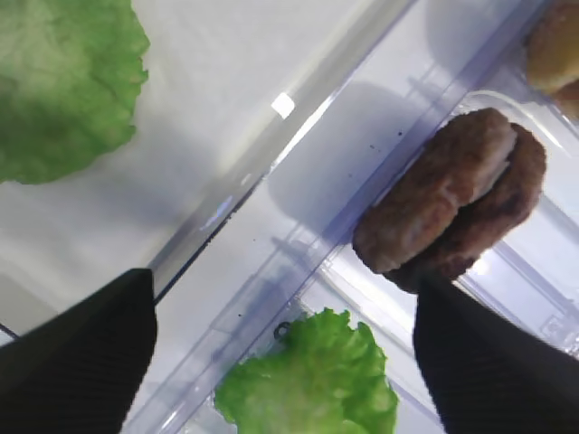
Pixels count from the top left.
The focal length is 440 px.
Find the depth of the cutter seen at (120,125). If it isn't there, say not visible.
not visible
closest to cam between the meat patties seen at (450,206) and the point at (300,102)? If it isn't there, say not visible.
The meat patties seen at (450,206)
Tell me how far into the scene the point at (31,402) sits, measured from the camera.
About 65 mm
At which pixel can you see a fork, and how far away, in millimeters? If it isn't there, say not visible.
not visible
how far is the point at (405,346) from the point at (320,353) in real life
About 76 mm
